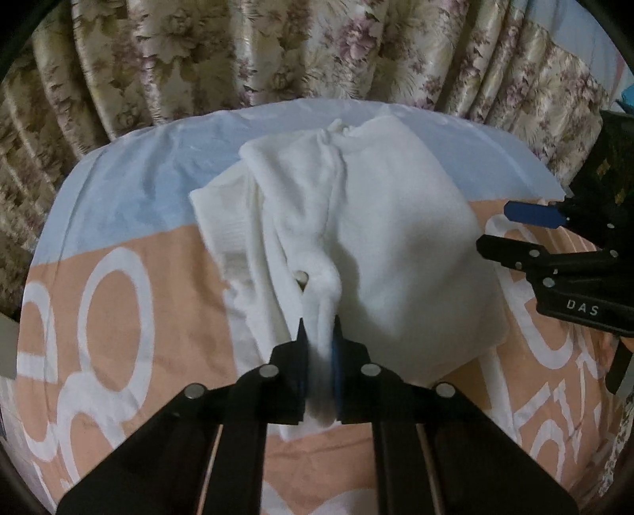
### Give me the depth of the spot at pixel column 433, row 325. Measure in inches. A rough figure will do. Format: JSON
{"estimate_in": 6}

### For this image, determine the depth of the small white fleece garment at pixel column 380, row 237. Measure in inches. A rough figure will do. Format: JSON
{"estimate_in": 6}

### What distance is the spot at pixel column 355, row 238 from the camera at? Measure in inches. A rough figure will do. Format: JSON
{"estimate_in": 6}

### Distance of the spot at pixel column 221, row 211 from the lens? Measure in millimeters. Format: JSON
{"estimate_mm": 193}

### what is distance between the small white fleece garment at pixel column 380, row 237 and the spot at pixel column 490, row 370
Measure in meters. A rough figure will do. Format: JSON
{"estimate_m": 0.15}

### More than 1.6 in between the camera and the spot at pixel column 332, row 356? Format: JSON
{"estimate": true}

